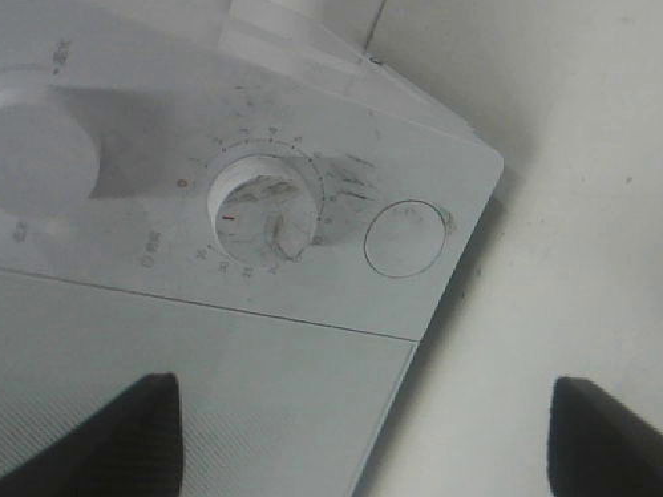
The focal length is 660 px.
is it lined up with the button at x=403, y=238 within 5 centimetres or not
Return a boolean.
true
